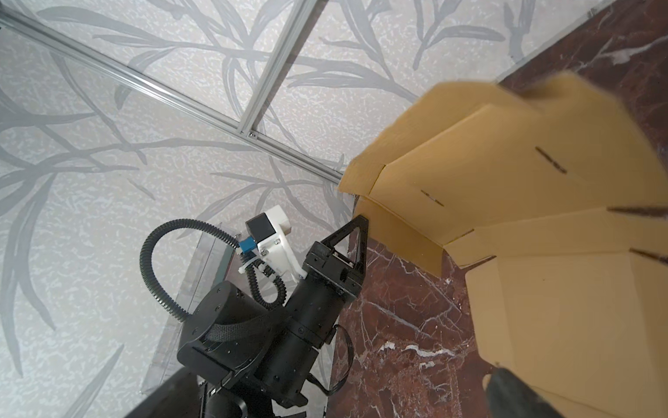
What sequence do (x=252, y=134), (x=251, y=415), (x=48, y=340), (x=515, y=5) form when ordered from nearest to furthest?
(x=251, y=415) → (x=515, y=5) → (x=48, y=340) → (x=252, y=134)

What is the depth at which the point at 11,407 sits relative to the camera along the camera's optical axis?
20.94 inches

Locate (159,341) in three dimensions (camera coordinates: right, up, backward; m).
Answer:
(-0.394, -0.279, -0.670)

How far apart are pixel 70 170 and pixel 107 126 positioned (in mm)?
130

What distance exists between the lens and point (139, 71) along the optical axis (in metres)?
0.78

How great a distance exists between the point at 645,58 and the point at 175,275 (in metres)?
0.92

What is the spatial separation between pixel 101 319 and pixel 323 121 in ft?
2.20

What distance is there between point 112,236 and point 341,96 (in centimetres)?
61.7

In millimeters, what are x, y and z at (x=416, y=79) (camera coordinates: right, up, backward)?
(185, 272, -664)

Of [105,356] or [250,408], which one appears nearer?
[250,408]

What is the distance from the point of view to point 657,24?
381mm

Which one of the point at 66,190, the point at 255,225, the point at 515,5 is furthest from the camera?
the point at 66,190

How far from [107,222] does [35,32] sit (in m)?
0.45

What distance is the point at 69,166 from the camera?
67.8cm

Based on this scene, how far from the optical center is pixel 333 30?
23.63 inches

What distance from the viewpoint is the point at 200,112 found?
842mm

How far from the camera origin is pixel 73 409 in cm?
57.1

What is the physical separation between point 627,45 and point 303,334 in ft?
1.83

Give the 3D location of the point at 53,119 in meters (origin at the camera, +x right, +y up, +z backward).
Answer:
(-0.639, 0.192, -0.687)

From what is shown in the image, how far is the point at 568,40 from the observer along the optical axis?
482mm

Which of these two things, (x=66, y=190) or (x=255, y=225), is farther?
(x=66, y=190)

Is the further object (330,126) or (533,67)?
(330,126)

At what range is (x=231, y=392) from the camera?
0.894ft
